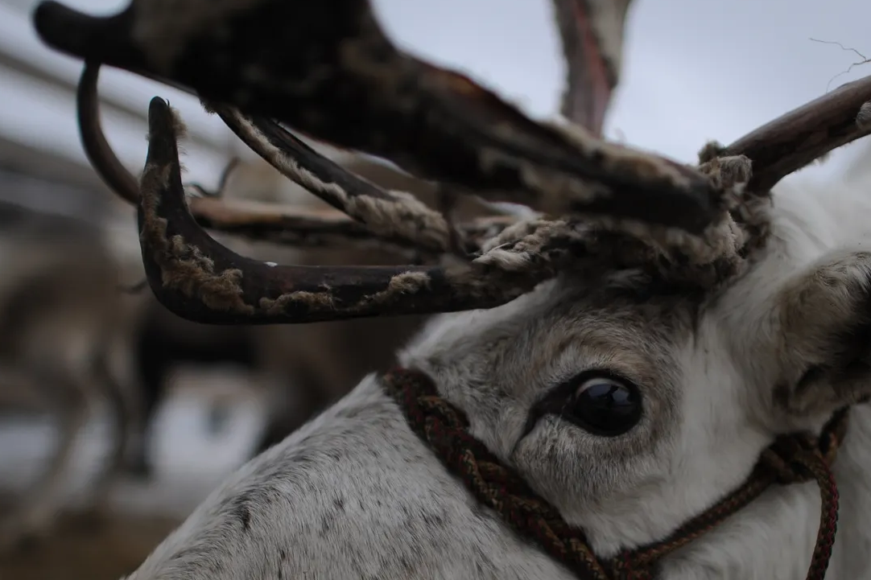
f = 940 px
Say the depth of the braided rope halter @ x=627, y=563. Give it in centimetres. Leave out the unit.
48.5

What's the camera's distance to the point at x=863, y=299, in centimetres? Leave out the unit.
47.2

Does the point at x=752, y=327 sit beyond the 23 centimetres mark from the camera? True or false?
true

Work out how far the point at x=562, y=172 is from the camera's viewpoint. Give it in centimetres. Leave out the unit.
41.0

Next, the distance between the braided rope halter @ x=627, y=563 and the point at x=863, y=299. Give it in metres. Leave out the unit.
0.180

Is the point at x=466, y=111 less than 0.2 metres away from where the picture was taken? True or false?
false

